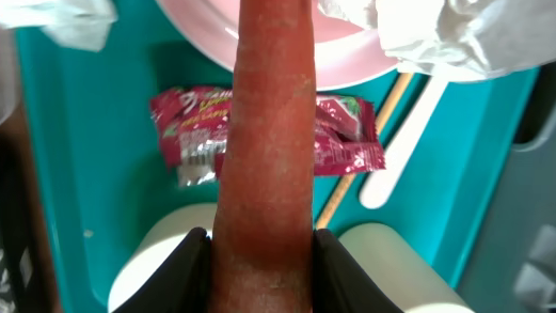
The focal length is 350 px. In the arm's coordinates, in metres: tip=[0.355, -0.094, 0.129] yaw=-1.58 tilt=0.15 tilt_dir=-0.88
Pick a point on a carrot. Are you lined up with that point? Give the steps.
Carrot: at (263, 221)
Going straight down, the gripper lands at: (256, 244)
Gap right in the image ≈ 0.000 m
Gap up in the image ≈ 0.015 m
Image right, in the arm's axes = (cos(yaw), sin(yaw)) = (cos(-1.58), sin(-1.58)) = (-0.009, -1.000)
Image up, in the arm's axes = (-sin(yaw), cos(yaw)) = (1.000, -0.009)
Move = gap right × image right + gap up × image up = 0.000 × (-0.009, -1.000) + 0.015 × (1.000, -0.009) = (0.015, 0.000) m
Goal = tip + move = (0.355, -0.094) + (0.015, 0.000) = (0.370, -0.094) m
Length of the move = √(0.015² + 0.000²) = 0.015 m
Lined up (within 0.02 m)? 0.015 < 0.02, so yes
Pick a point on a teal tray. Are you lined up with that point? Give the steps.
Teal tray: at (111, 191)
Going straight down, the gripper lands at: (256, 244)
Gap right in the image ≈ -0.082 m
Gap up in the image ≈ -0.060 m (measured parallel to the ground, though from here the point appears above the landing spot)
Image right, in the arm's axes = (cos(yaw), sin(yaw)) = (cos(-1.58), sin(-1.58)) = (-0.009, -1.000)
Image up, in the arm's axes = (-sin(yaw), cos(yaw)) = (1.000, -0.009)
Move = gap right × image right + gap up × image up = -0.082 × (-0.009, -1.000) + (-0.060) × (1.000, -0.009) = (-0.059, 0.083) m
Goal = tip + move = (0.355, -0.094) + (-0.059, 0.083) = (0.296, -0.011) m
Length of the move = √((-0.059)² + 0.083²) = 0.102 m
Lined up (within 0.02 m)? 0.102 ≥ 0.02, so no
